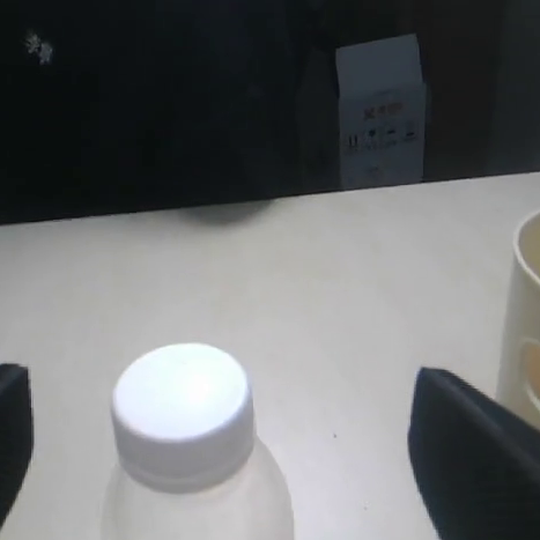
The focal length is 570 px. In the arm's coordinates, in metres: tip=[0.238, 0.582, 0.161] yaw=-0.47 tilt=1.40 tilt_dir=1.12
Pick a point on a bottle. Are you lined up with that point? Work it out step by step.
Bottle: at (197, 488)
Going straight down, the gripper lands: below the picture
Offset right in the picture: about -0.011 m
Offset up in the picture: about 0.016 m
Picture right, in the arm's axes = (cos(yaw), sin(yaw)) = (cos(-0.47), sin(-0.47)) = (0.892, -0.453)
Picture up, in the arm's axes = (-sin(yaw), cos(yaw)) = (0.453, 0.892)
Move = offset right * picture right + offset up * picture up = -0.011 * (0.892, -0.453) + 0.016 * (0.453, 0.892) = (-0.003, 0.019) m
New position = tip + move = (0.238, 0.582) + (-0.003, 0.019) = (0.235, 0.601) m
Distance to move = sqrt((-0.003)^2 + 0.019^2) = 0.019 m
Lined up (within 0.02 m)? 0.019 < 0.02, so yes
